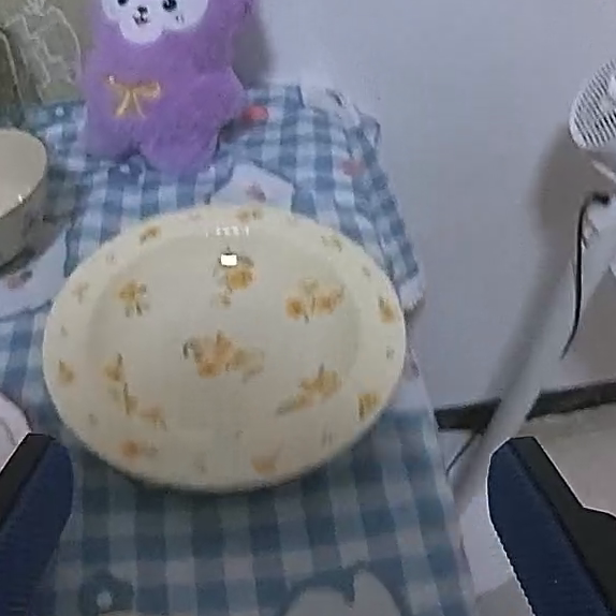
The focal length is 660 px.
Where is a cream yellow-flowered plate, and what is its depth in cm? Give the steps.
Pixel: (220, 347)
Edge pixels: (43, 348), (405, 348)
Size in the image = 405 − 43 = 362 px
Actual size ≈ 20.3 cm
Distance from the camera = focal length × actual size / size in the image = 660 × 20.3 / 362 = 37.0 cm
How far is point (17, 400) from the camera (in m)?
0.372
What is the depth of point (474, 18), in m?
0.581
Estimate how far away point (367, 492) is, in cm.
32.9
